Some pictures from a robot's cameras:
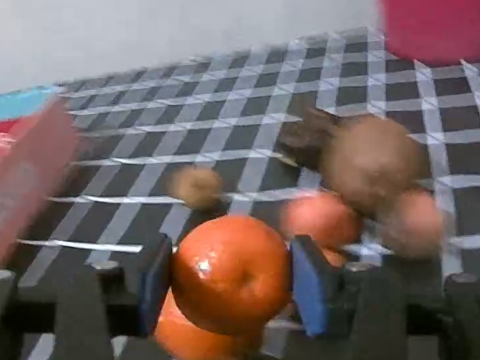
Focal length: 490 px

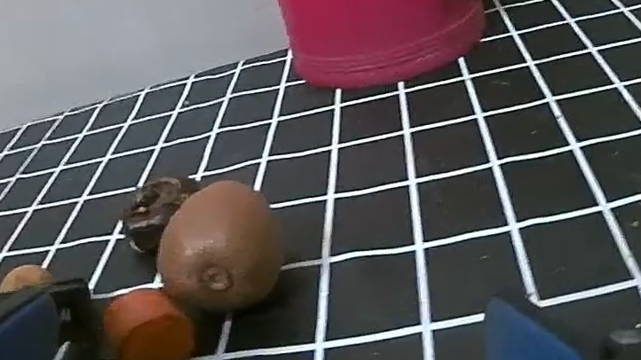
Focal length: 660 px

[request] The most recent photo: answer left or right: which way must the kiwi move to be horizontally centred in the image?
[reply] right
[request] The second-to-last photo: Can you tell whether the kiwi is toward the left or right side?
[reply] right
